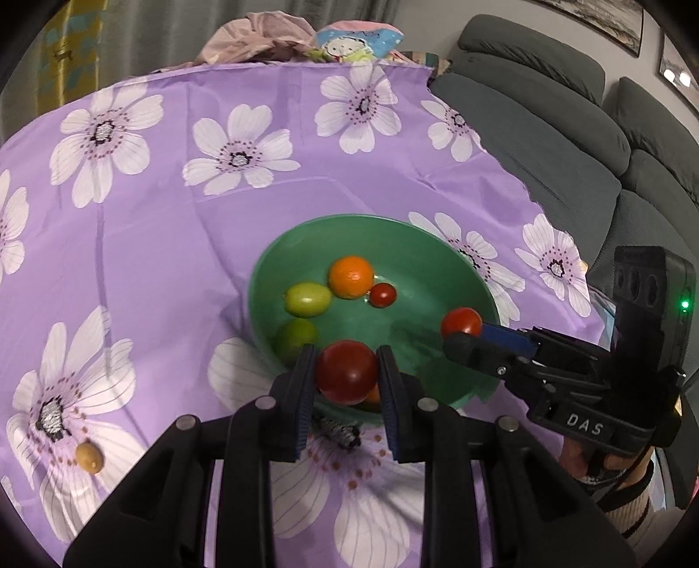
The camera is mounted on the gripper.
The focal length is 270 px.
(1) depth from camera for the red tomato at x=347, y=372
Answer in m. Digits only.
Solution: 0.103
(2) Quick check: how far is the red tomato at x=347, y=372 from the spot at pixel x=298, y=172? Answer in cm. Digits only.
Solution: 45.0
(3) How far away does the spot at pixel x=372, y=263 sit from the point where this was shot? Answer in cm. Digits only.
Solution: 29.6
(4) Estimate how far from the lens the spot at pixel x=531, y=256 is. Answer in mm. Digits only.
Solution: 506
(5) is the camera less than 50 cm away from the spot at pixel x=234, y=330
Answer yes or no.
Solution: Yes.
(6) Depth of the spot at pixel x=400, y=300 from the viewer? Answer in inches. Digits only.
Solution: 11.7
